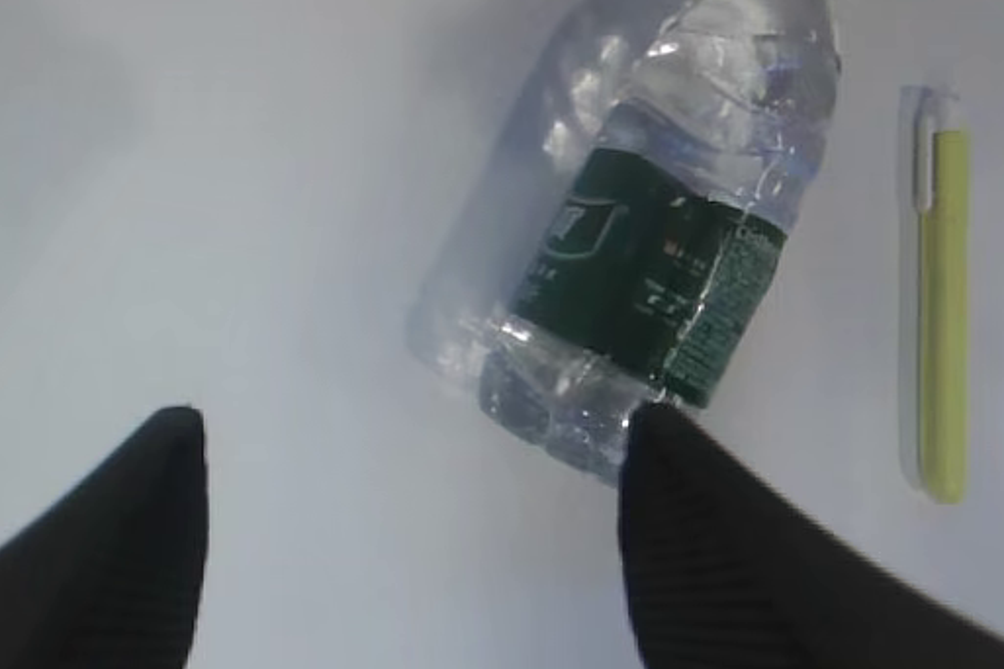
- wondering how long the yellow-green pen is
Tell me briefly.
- About 5.2 inches, I think.
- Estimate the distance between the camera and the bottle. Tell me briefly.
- It's about 9.9 inches away.
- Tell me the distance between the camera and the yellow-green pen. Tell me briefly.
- Maybe 12.1 inches.
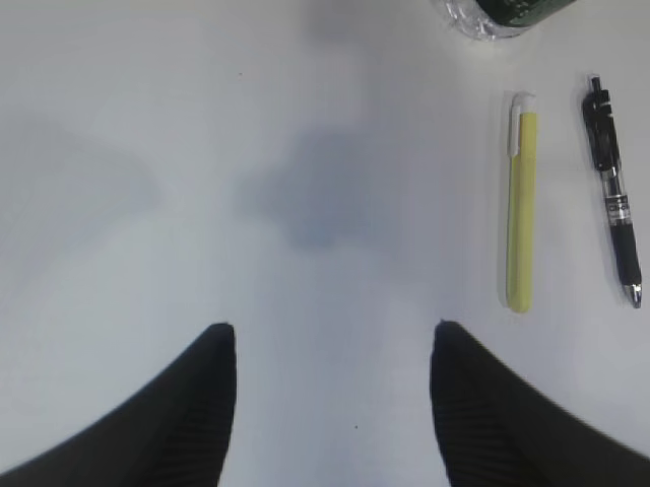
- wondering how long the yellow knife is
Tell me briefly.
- About 5.2 inches, I think.
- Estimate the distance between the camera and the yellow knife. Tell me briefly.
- It's about 11.6 inches away.
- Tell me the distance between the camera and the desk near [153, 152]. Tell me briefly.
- Maybe 9.9 inches.
